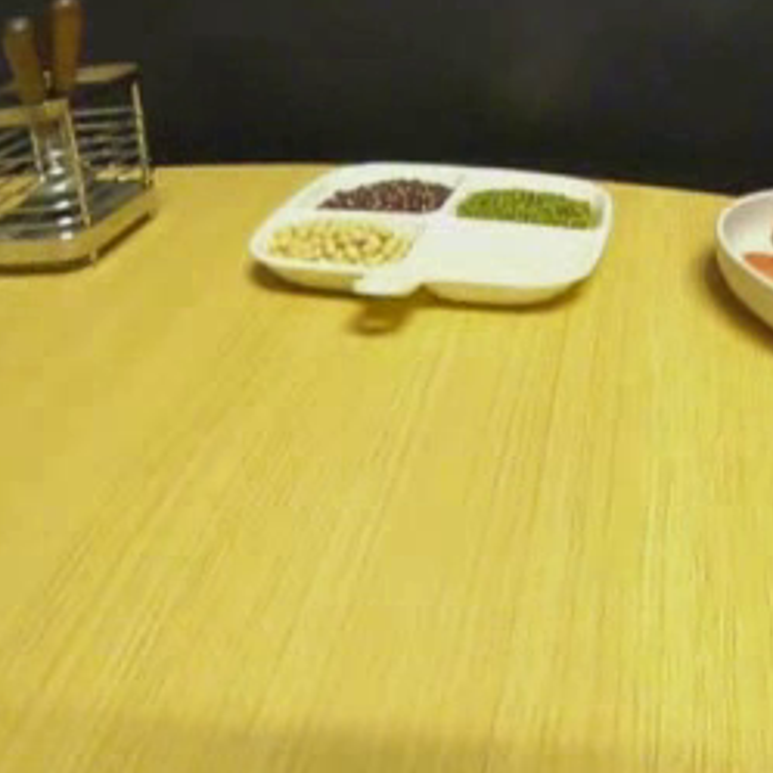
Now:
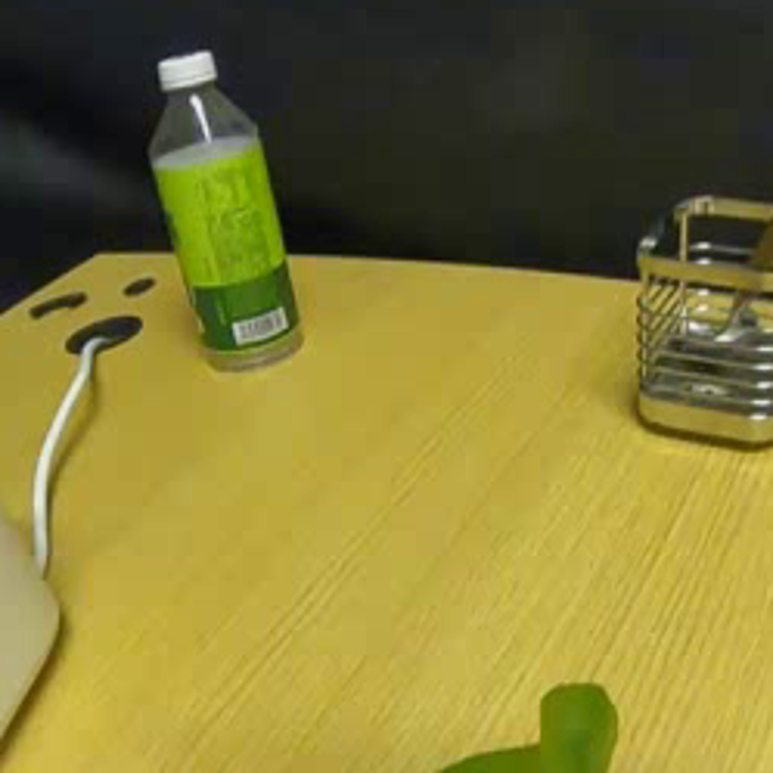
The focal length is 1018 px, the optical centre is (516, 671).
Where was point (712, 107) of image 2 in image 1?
[109, 3]
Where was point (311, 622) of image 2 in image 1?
out of view
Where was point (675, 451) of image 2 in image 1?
[0, 283]
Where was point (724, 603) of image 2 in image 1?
out of view
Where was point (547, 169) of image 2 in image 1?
out of view
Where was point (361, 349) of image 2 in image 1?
out of view
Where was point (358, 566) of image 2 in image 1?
out of view
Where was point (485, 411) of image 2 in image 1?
out of view
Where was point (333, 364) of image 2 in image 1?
out of view
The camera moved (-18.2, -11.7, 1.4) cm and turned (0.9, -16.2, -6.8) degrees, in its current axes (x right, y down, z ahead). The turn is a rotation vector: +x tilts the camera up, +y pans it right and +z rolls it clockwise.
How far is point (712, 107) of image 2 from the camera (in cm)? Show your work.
Same point in image 1: (109, 3)
Lens distortion: too large to triangulate
Depth by eye: about 53.7 cm
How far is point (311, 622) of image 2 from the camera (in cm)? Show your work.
Same point in image 1: out of view, so can't triangulate
Depth by eye: about 41.3 cm
